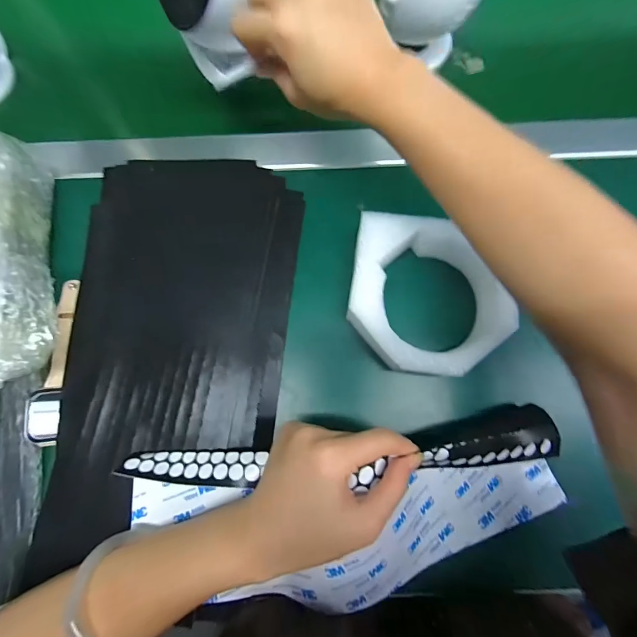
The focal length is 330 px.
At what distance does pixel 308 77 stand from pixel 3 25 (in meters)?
0.749

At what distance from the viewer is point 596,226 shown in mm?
155

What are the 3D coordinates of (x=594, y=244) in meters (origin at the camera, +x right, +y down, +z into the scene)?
(0.128, -0.034, 0.155)

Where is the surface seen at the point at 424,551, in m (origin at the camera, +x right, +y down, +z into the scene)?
(0.072, 0.159, 0.228)

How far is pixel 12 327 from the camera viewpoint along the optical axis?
240 millimetres

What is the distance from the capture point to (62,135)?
2.375 feet

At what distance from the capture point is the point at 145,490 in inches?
9.48

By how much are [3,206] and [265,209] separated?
0.197 metres

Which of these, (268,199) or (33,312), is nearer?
(33,312)

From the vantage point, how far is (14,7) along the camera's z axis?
0.569 m

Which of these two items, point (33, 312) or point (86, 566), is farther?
point (33, 312)

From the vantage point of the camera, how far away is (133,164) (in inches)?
12.01

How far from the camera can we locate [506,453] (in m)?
0.222

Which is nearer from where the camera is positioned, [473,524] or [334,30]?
[334,30]

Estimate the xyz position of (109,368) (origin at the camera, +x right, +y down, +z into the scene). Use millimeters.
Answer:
(-174, 41, 278)

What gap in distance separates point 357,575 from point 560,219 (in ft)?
0.758

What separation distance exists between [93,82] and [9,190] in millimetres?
644

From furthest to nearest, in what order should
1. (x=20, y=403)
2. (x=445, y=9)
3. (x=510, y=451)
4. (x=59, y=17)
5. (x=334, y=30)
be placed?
1. (x=59, y=17)
2. (x=445, y=9)
3. (x=20, y=403)
4. (x=510, y=451)
5. (x=334, y=30)

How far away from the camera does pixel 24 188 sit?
10.65 inches

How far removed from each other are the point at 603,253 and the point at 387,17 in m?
0.269

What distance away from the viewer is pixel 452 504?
238mm

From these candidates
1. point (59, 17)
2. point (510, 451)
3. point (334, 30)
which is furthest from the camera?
point (59, 17)

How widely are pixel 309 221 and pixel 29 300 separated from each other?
22.2 cm
